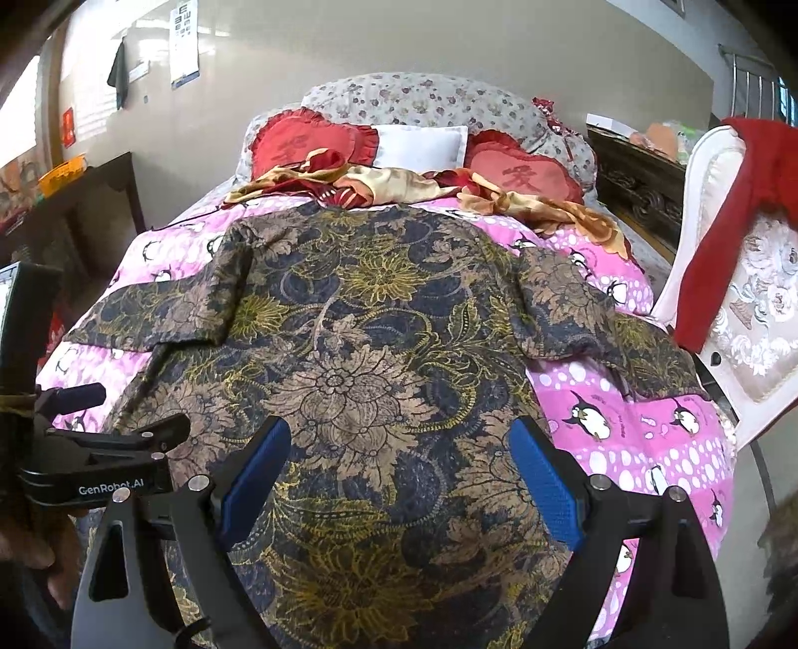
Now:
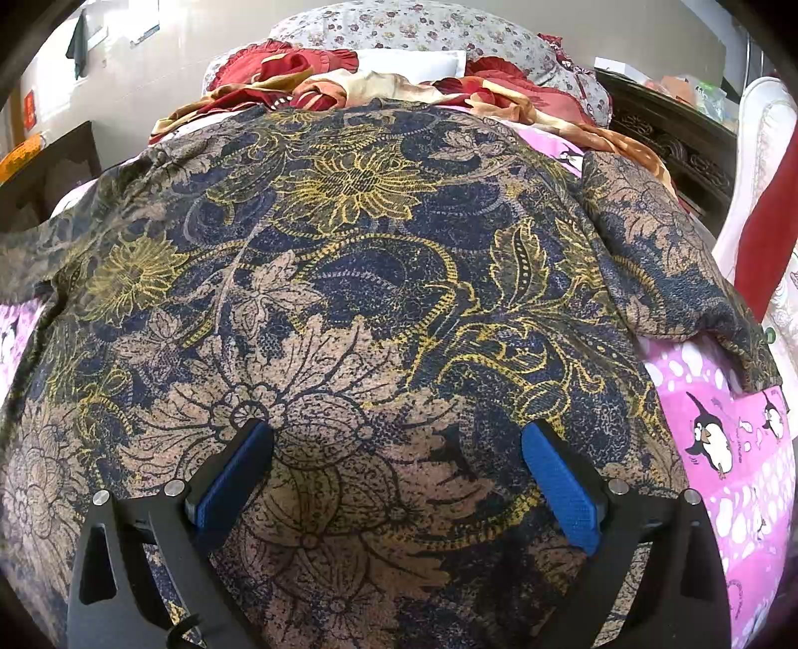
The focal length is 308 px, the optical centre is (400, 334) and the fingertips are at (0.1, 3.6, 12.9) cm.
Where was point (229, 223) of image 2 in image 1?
[311, 292]
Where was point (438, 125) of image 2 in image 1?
[430, 236]
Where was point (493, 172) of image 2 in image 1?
[458, 269]
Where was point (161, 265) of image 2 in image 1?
[270, 311]
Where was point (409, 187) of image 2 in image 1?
[411, 281]
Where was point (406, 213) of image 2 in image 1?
[409, 297]
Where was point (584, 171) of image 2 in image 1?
[519, 260]
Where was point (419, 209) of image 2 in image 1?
[415, 295]
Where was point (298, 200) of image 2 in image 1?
[352, 286]
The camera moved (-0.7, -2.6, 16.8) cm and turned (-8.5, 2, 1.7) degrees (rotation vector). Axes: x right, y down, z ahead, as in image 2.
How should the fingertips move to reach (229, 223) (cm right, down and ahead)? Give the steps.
Same point in image 1: (311, 292)
Lens distortion: too large to triangulate
Estimated depth ≈ 16.4 cm
Right of the camera ≈ -10.8 cm
Down from the camera ≈ -7.1 cm
Offset = (right, down, depth) − fingertips = (-10.8, -7.1, 16.4) − (0.1, 3.6, 12.9) = (-10.9, -10.7, 3.5) cm
Between the fingers? no
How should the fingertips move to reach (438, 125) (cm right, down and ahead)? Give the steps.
Same point in image 1: (430, 236)
Lens distortion: too large to triangulate
Estimated depth ≈ 19.4 cm
Right of the camera ≈ 2.9 cm
Down from the camera ≈ -16.0 cm
Offset = (right, down, depth) − fingertips = (2.9, -16.0, 19.4) − (0.1, 3.6, 12.9) = (2.8, -19.6, 6.5) cm
Between the fingers? no
